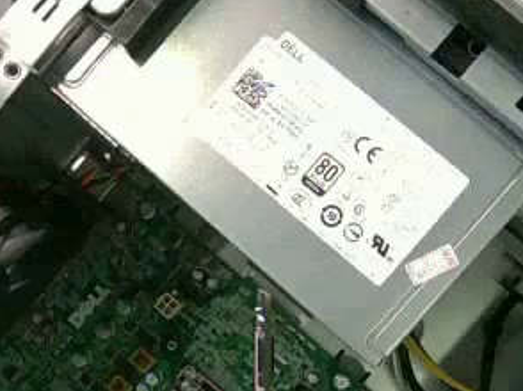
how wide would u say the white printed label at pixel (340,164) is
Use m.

0.043 m.

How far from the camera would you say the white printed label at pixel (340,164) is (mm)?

217 mm.

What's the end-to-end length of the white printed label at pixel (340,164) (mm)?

77 mm.

